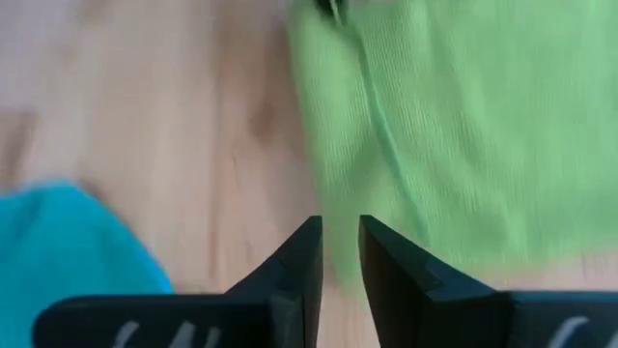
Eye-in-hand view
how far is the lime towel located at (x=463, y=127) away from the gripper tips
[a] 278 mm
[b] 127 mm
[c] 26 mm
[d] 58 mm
b
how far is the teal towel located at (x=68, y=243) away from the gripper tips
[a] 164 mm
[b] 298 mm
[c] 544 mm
a
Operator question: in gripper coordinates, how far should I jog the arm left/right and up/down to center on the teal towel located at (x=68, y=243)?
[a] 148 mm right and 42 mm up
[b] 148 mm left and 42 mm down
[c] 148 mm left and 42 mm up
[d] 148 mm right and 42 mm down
b
